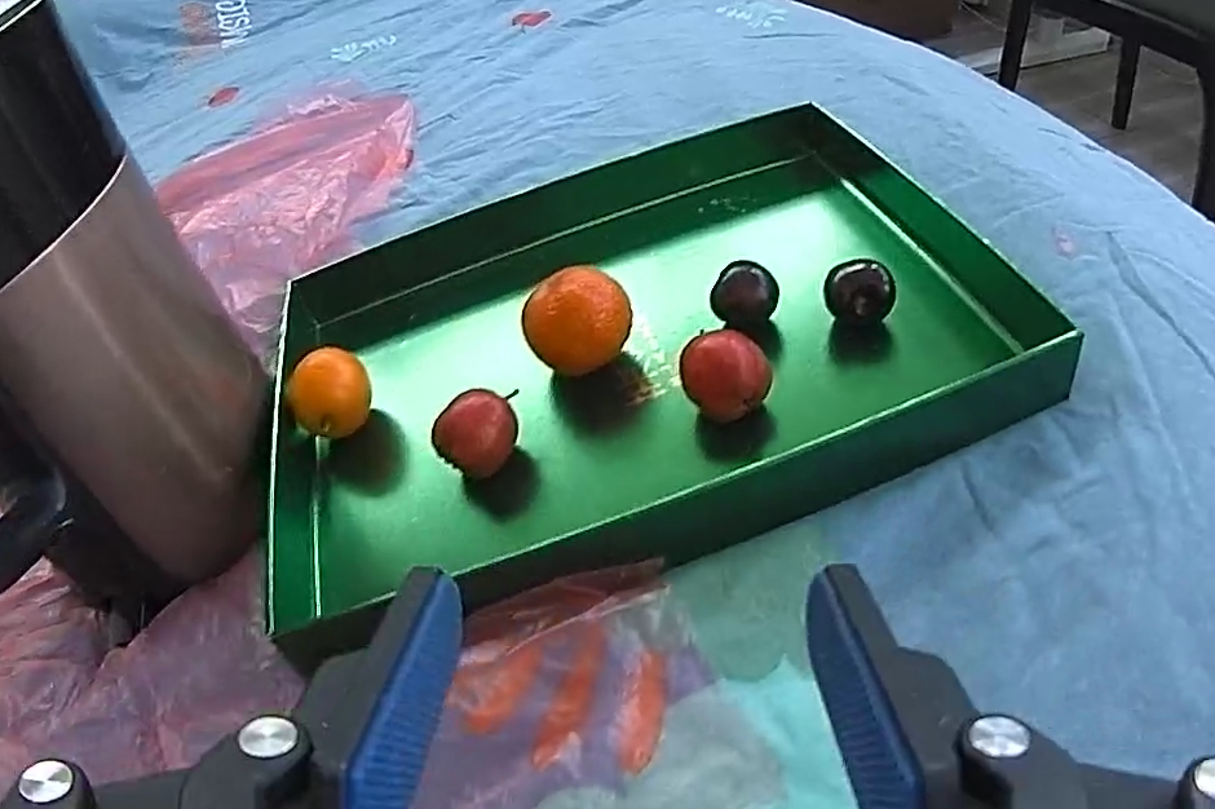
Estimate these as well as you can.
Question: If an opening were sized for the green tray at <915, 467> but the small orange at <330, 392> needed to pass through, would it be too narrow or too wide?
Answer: Too wide

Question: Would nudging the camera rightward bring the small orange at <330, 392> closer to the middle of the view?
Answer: No

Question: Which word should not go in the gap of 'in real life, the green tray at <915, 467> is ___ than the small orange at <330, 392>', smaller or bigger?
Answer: Smaller

